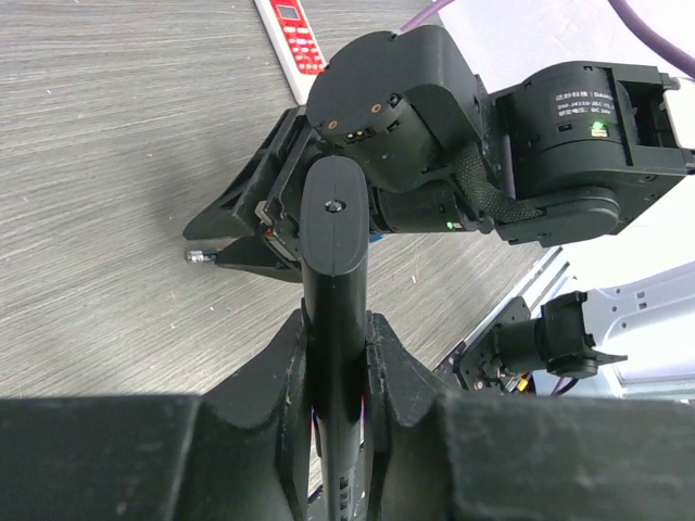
Input: Give me the depth of the spot at (80, 263).
A. 7.2 cm
B. 15.1 cm
C. 31.5 cm
Output: C.
Input: Give me the range from the camera to the spot at (140, 24).
A. 39.5 cm
B. 21.8 cm
C. 12.1 cm
Output: A.
Input: Compare the depth of the spot at (651, 431) and the spot at (146, 365); which is closer to the camera?
A. the spot at (146, 365)
B. the spot at (651, 431)
Output: B.
